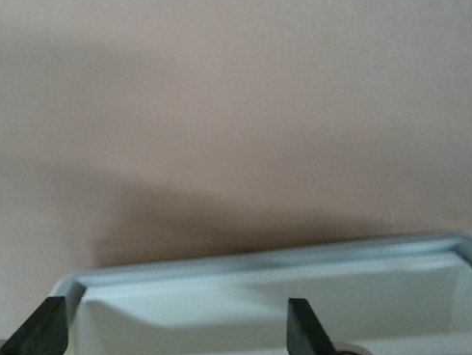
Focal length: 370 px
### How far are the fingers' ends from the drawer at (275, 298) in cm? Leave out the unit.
10.5

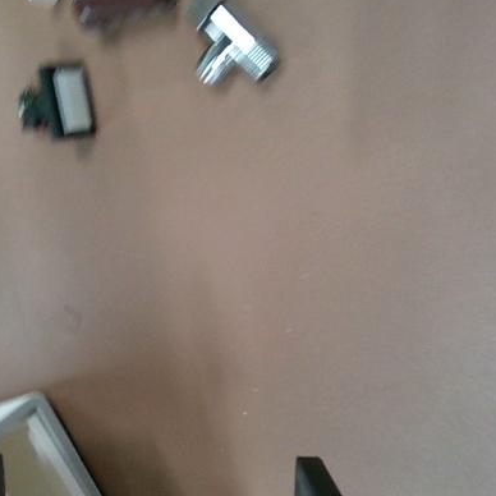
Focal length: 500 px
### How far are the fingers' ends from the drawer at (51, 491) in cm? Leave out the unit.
40.8

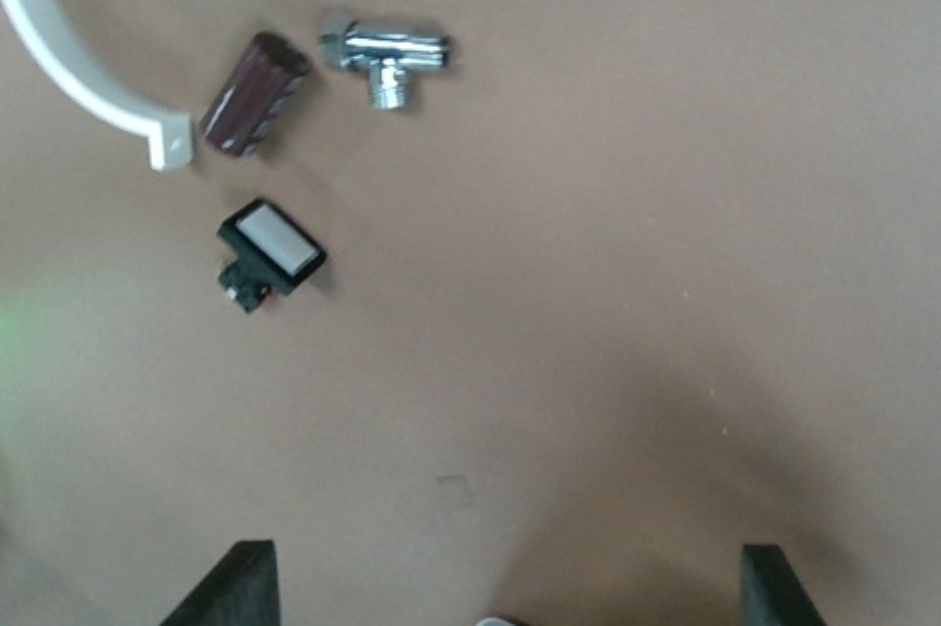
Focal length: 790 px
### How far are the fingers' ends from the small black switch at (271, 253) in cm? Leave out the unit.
29.9

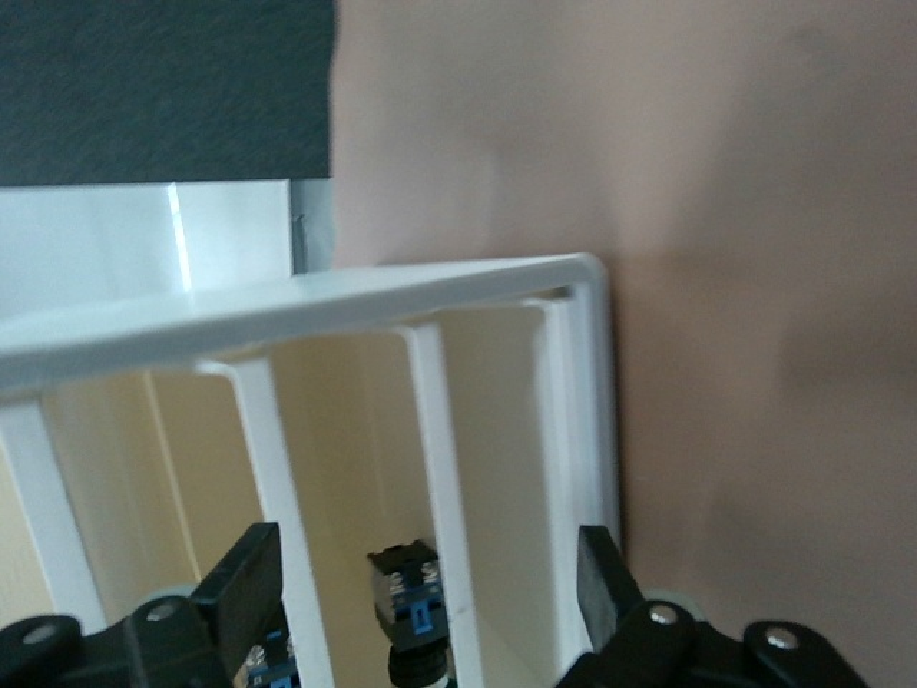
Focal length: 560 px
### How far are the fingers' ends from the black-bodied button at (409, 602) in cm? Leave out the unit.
10.9

